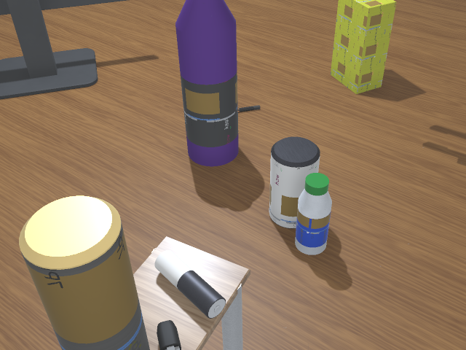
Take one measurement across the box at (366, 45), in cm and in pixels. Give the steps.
Physical size: about 10.5 cm
Endpoints: (334, 42), (387, 48)
Size in the image = sqrt((387 - 334)^2 + (48 - 42)^2) = 53 px
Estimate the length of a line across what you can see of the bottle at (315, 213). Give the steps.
Physical size: about 4.2 cm
Endpoints: (297, 212), (329, 215)
Size in the image = sqrt((329 - 297)^2 + (215 - 212)^2) = 32 px
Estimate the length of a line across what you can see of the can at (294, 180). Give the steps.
Physical size: about 13.2 cm
Endpoints: (292, 228), (296, 137)
Size in the image = sqrt((296 - 292)^2 + (228 - 137)^2) = 91 px
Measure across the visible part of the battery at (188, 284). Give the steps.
Physical size: about 1.7 cm
Endpoints: (182, 292), (197, 275)
Size in the image = sqrt((197 - 182)^2 + (292 - 275)^2) = 23 px
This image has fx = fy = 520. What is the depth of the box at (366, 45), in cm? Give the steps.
Distance from the camera = focal length * physical size / size in the image = 520 * 10.5 / 53 = 103.0 cm
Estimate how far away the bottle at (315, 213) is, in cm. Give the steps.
Distance from the camera = focal length * physical size / size in the image = 520 * 4.2 / 32 = 68.2 cm
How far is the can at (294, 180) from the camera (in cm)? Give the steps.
Distance from the camera = focal length * physical size / size in the image = 520 * 13.2 / 91 = 75.4 cm
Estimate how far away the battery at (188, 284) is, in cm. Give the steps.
Distance from the camera = focal length * physical size / size in the image = 520 * 1.7 / 23 = 38.4 cm
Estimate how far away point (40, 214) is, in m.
0.28
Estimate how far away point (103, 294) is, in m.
0.28
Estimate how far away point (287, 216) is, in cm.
73.4
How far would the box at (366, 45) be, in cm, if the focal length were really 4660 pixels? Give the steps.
Distance from the camera = focal length * physical size / size in the image = 4660 * 10.5 / 53 = 923.2 cm
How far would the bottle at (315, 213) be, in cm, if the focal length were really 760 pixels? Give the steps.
Distance from the camera = focal length * physical size / size in the image = 760 * 4.2 / 32 = 99.8 cm
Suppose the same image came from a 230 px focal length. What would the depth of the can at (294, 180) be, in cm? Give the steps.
Distance from the camera = focal length * physical size / size in the image = 230 * 13.2 / 91 = 33.4 cm
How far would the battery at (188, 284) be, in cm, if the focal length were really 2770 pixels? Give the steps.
Distance from the camera = focal length * physical size / size in the image = 2770 * 1.7 / 23 = 204.7 cm
